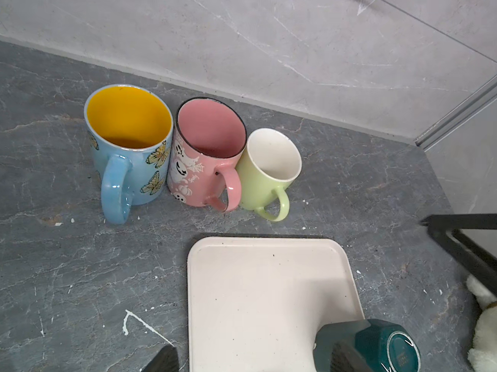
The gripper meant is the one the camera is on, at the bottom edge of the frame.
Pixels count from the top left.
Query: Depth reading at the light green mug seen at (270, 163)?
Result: 391mm
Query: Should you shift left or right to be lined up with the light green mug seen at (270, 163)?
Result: right
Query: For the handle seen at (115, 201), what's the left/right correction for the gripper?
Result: left 140mm
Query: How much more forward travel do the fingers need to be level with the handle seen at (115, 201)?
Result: 173mm
